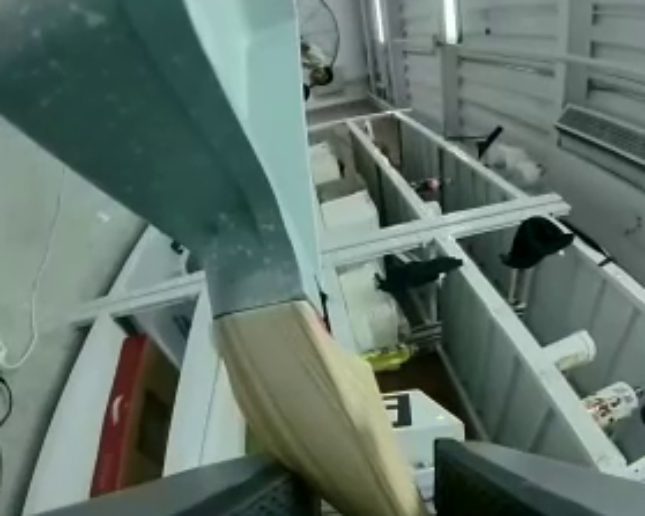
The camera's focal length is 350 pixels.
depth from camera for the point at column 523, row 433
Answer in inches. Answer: Roughly 32.9 inches from the viewpoint.
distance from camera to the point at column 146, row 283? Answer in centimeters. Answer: It's about 149.3 centimeters away.
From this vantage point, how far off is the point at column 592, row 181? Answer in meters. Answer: Looks like 1.645 meters.
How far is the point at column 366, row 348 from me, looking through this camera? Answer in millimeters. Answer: It's roughly 1017 millimeters from the lens.
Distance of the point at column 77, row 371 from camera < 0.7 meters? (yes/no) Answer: No
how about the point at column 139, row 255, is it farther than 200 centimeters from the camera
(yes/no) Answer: No
